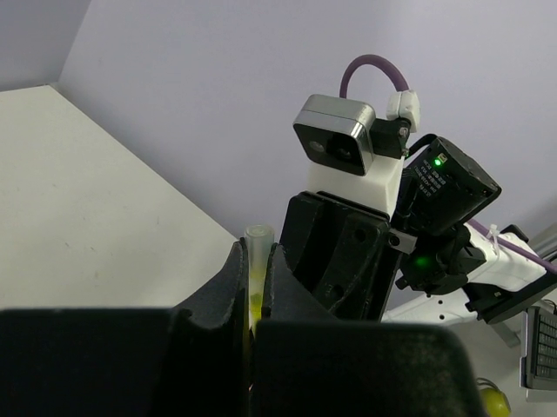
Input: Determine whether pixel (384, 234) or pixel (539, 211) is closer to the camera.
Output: Pixel (384, 234) sits closer.
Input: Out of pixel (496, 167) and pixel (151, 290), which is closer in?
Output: pixel (151, 290)
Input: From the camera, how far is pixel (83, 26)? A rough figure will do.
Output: It's about 685 mm away.
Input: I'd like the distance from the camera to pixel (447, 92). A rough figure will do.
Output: About 620 mm from the camera.
